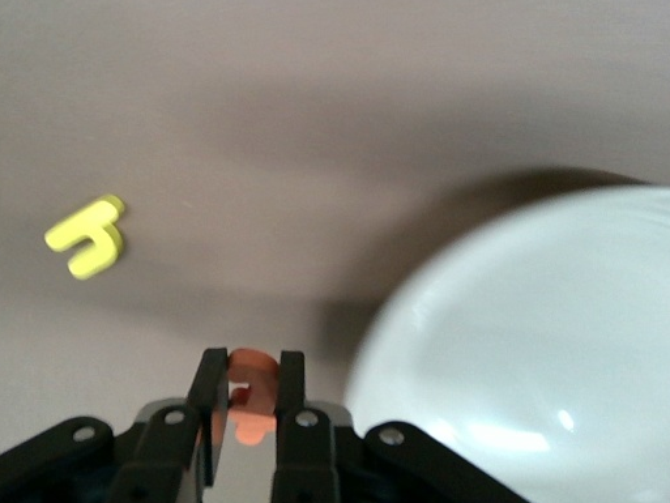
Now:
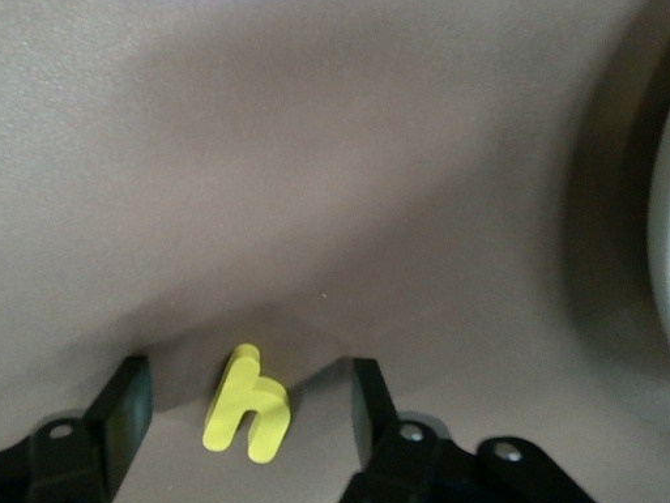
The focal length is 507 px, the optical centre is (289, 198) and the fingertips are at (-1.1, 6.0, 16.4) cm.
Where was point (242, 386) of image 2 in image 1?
[94, 219]
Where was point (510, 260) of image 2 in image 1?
[312, 264]
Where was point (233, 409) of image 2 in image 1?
[78, 229]
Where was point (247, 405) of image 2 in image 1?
[89, 233]
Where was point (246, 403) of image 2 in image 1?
[89, 231]
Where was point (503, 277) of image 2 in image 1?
[302, 271]
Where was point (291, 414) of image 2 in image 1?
[118, 257]
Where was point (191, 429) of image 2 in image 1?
[41, 224]
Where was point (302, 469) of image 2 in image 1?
[103, 298]
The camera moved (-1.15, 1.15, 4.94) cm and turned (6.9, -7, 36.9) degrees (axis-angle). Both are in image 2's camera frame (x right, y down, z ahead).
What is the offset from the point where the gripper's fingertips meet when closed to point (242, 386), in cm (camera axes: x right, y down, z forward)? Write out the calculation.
In image 1: (94, 219)
Lens distortion: small
Corrected for the turn = (94, 219) rotated by (-6.9, 7, -36.9) degrees = (224, 368)
Parallax in x = 224 - 242 = -18 px
Pixels from centre = 224 - 289 = -65 px
Depth = (focal length × move right - pixels from centre × move ahead) / parallax = (507 × (-1.15) - (-65) × 4.94) / (-18) = (-583.05 - (-321.1)) / (-18) = -261.95 / (-18) = 14.6 cm
Right of the camera = (x - centre x) × depth / focal length = (242 - 289) × 14.6 / 507 = -1.4 cm
Down from the camera = (y - centre y) × depth / focal length = (386 - 198) × 14.6 / 507 = 5.4 cm
Offset = (right, down, depth) - fingertips = (-1.4, 5.4, 14.6) - (-1.1, 6.0, 16.4) = (-0.3, -0.6, -1.8) cm
Is that point where the fingertips would close? yes
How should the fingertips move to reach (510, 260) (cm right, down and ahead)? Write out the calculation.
In image 1: (312, 264)
Lens distortion: small
Corrected for the turn = (312, 264) rotated by (-6.9, 7, -36.9) degrees = (428, 277)
Parallax in x = 428 - 510 = -82 px
Pixels from centre = 428 - 289 = 139 px
Depth = (focal length × move right - pixels from centre × move ahead) / parallax = (507 × (-1.15) - 139 × 4.94) / (-82) = (-583.05 - 686.66) / (-82) = -1269.71 / (-82) = 15.5 cm
Right of the camera = (x - centre x) × depth / focal length = (510 - 289) × 15.5 / 507 = 6.8 cm
Down from the camera = (y - centre y) × depth / focal length = (260 - 198) × 15.5 / 507 = 1.9 cm
Offset = (right, down, depth) - fingertips = (6.8, 1.9, 15.5) - (-1.1, 6.0, 16.4) = (7.9, -4.1, -0.9) cm
Is that point where the fingertips would close? no
